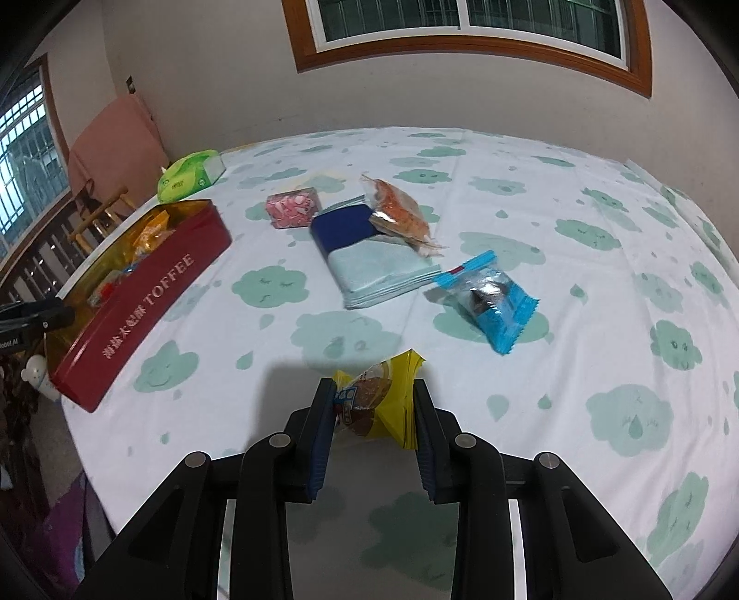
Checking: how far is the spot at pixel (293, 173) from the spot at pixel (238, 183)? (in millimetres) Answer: 111 mm
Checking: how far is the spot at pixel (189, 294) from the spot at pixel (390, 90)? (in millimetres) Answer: 1196 mm
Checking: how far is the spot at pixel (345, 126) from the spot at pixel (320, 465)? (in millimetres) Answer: 1418 mm
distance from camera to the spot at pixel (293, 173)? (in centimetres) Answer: 38.3 cm
